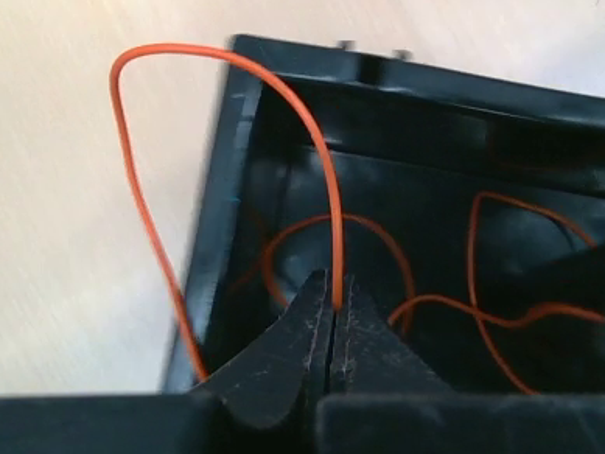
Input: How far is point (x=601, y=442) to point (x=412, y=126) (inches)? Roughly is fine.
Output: Approximately 6 in
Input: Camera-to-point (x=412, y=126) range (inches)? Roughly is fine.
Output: Approximately 7 in
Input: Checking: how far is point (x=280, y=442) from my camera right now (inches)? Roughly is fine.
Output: Approximately 2 in
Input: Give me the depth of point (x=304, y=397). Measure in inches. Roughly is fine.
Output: Approximately 3 in
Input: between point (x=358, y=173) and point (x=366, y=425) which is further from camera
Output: Point (x=358, y=173)
